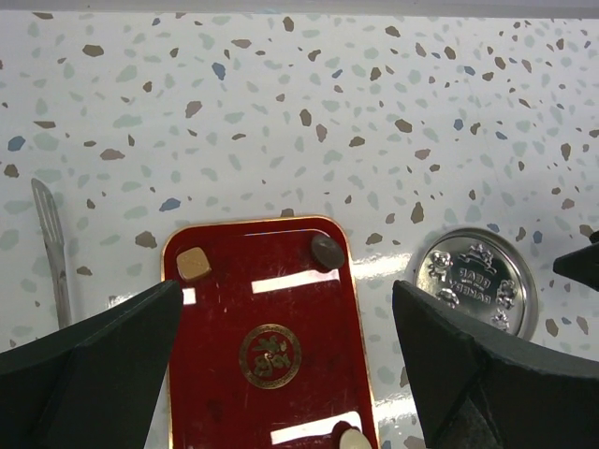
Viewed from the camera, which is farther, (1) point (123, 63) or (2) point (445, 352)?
(1) point (123, 63)

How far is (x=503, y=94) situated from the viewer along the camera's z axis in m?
0.451

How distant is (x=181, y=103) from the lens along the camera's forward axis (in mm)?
365

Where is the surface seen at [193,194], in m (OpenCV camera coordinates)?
(-0.106, -0.032, 0.345)

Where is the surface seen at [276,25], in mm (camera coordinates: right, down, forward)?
(-33, -228, 410)

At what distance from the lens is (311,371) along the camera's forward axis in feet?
1.067

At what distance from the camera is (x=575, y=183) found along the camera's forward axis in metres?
0.440

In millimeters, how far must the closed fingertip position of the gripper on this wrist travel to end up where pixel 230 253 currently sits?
198

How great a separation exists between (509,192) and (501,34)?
223 millimetres

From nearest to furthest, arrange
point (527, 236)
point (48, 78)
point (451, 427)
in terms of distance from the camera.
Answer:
point (451, 427) < point (48, 78) < point (527, 236)

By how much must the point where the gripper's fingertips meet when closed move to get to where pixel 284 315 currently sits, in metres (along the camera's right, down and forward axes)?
(-0.011, 0.056, 0.185)

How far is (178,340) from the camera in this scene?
310 millimetres

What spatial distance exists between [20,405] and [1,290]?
0.306 metres

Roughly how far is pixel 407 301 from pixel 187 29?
1.270 ft

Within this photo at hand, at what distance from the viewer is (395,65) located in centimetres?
42.9

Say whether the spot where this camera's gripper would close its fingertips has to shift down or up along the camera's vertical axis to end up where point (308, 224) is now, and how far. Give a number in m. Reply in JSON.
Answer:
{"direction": "up", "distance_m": 0.028}

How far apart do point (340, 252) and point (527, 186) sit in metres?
0.255

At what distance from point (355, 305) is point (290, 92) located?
233 mm

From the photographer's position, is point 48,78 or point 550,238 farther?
point 550,238

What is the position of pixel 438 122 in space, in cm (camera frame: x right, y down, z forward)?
(15.4, -12.3, 42.2)

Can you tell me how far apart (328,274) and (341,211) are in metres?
0.066

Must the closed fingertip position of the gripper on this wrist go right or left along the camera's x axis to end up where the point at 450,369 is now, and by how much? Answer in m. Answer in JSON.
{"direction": "right", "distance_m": 0.045}

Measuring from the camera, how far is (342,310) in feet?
1.130

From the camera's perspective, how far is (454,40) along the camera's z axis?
457 millimetres

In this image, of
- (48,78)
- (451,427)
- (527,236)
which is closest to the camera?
(451,427)

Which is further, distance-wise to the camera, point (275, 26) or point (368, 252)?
point (275, 26)

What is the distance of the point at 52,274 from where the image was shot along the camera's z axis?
305 mm
